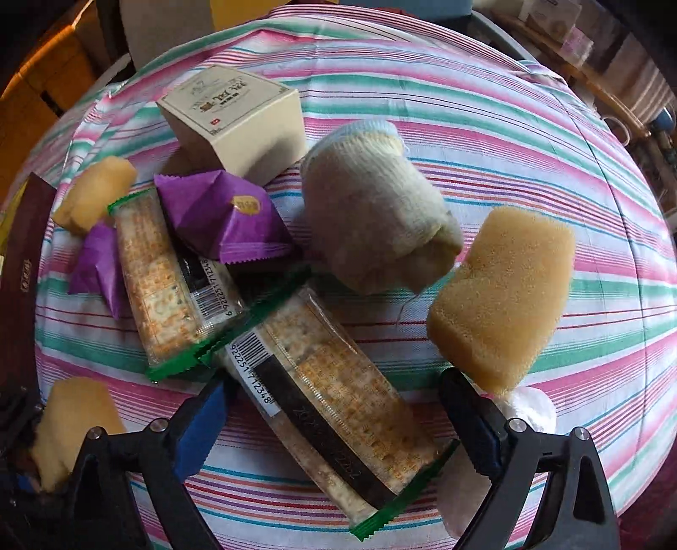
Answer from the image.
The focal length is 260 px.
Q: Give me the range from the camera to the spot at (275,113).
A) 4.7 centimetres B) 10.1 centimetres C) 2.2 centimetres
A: B) 10.1 centimetres
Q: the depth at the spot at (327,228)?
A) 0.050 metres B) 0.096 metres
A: B) 0.096 metres
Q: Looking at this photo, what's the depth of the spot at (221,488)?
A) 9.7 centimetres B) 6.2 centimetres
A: A) 9.7 centimetres
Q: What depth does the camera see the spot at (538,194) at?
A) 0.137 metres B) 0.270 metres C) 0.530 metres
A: A) 0.137 metres
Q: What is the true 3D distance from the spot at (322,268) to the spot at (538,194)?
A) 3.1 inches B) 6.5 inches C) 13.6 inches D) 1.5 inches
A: B) 6.5 inches
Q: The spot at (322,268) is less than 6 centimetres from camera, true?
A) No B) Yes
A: A) No
